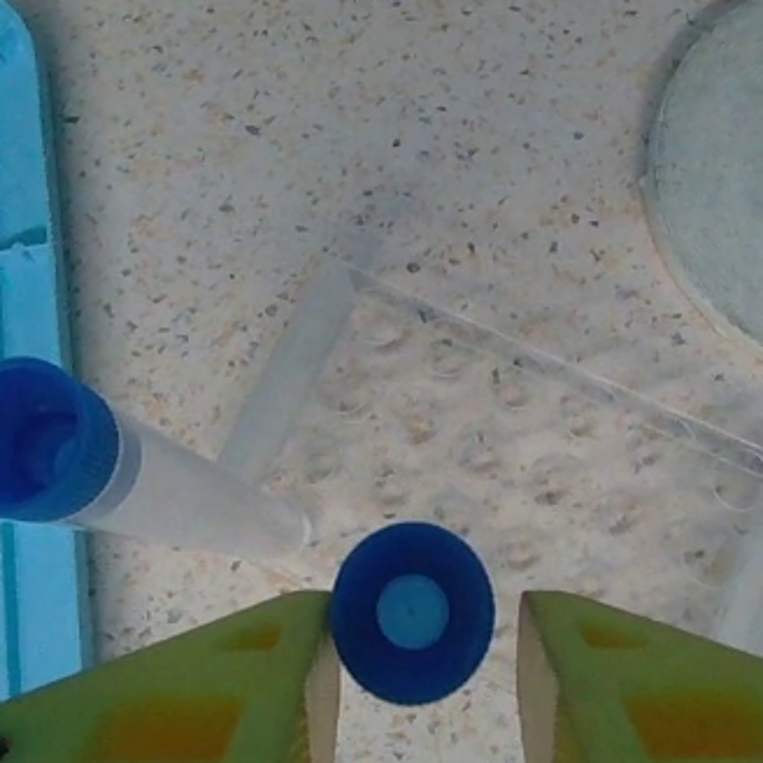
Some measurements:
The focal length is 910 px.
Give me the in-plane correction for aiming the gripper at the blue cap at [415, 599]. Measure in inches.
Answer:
0.1 left and 0.5 up
